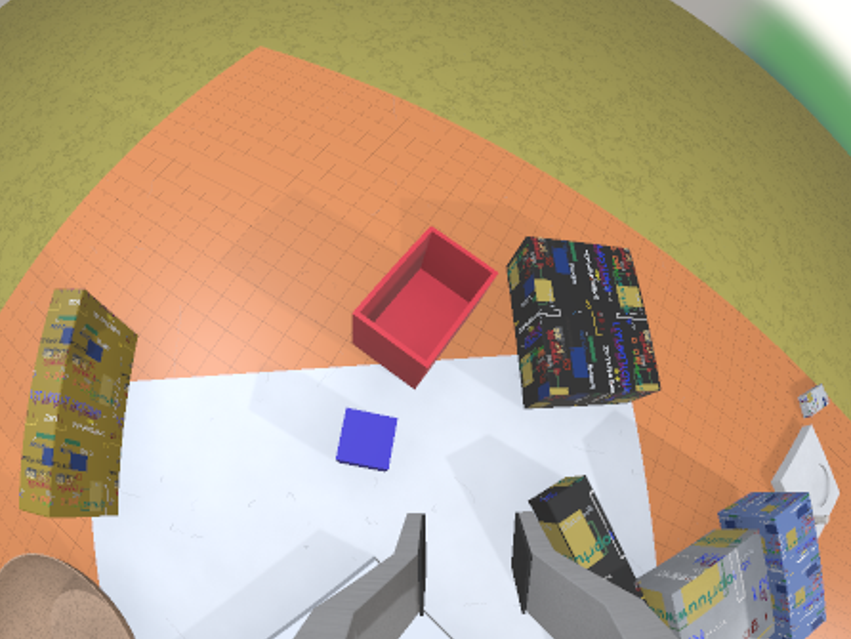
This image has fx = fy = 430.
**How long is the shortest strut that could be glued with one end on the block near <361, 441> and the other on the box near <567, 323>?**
approximately 4 inches

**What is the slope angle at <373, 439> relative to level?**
approximately 0°

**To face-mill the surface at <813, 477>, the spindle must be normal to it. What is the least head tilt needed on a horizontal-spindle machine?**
approximately 85°

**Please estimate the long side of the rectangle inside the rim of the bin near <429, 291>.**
approximately 3 inches

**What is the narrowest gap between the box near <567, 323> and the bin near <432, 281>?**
approximately 1 inch

